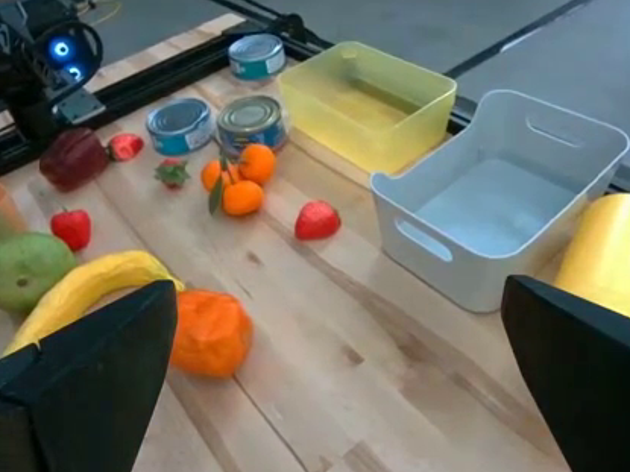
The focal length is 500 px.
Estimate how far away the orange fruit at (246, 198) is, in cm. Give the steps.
Actual size ≈ 4.0 cm
Edges: (223, 198), (263, 198)
Size in pixels = 263 − 223 = 40 px
Depth = focal length × actual size / size in pixels = 500 × 4.0 / 40 = 50.0 cm
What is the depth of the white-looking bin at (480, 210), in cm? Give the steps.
Actual size ≈ 21.0 cm
Edges: (408, 267), (571, 112)
Size in pixels = √((571 − 408)² + (267 − 112)²) = 225 px
Depth = focal length × actual size / size in pixels = 500 × 21.0 / 225 = 46.7 cm
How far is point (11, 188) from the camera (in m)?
0.629
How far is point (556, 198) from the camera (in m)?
0.476
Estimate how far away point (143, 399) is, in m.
0.090
